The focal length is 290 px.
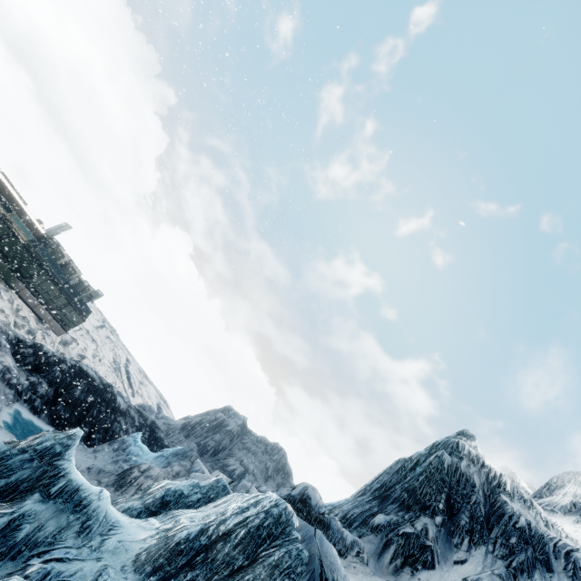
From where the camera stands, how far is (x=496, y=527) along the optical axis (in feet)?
53.1

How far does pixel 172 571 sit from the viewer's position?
12.7 feet

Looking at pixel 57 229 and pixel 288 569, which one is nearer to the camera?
pixel 288 569

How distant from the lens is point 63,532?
391 cm

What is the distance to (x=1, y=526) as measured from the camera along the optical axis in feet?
11.6

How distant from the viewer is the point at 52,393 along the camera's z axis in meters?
16.3

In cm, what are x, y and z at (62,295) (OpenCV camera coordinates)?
(-2105, 46, 2678)

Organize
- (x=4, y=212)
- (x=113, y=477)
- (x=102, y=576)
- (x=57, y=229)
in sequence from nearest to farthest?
(x=102, y=576)
(x=113, y=477)
(x=4, y=212)
(x=57, y=229)

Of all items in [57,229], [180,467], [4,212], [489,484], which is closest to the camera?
[180,467]

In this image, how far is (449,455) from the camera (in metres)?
19.9

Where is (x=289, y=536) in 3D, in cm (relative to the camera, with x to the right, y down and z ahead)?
(-2, 379, 448)

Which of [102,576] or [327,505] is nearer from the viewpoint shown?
[102,576]

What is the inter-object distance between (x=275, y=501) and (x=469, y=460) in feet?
70.1

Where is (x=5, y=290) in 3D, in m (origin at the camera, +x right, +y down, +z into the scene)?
(-21.48, -0.03, 21.92)

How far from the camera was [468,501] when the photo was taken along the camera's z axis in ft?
56.4

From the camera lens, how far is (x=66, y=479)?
4273mm

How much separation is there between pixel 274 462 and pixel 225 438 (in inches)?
264

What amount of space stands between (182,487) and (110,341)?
50.8m

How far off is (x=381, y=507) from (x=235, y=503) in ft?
53.3

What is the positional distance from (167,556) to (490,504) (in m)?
21.7

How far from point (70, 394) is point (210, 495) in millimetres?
15513

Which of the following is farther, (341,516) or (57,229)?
(57,229)

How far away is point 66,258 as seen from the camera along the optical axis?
27.8 m
